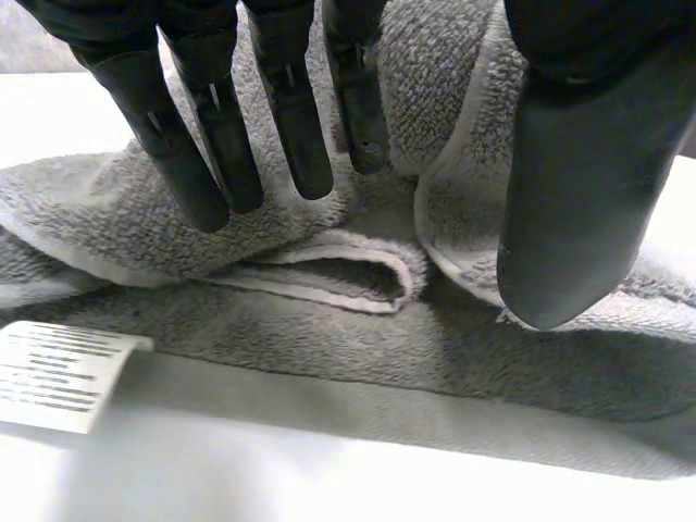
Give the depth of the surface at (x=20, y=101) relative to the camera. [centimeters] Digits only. 47.3
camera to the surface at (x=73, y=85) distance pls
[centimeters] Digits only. 56.1
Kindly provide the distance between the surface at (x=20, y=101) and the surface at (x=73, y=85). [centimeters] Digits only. 10.5
